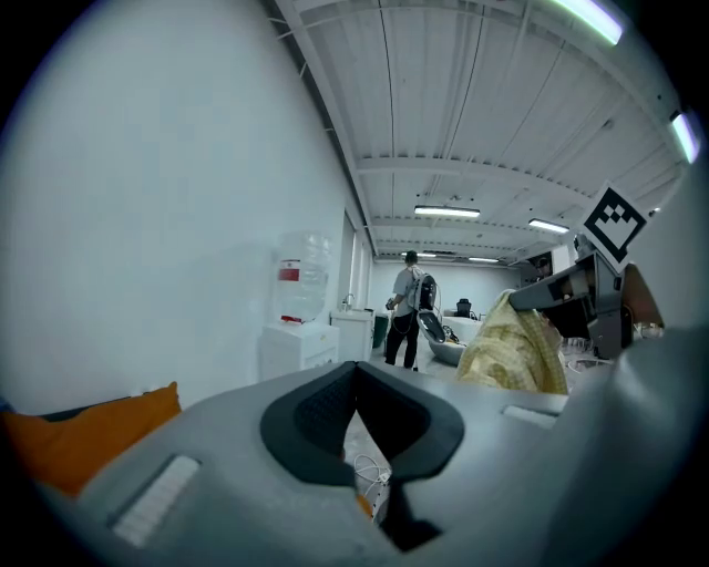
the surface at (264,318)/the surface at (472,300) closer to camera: The surface at (264,318).
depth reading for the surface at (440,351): 2.5m.
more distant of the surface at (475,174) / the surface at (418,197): The surface at (418,197).
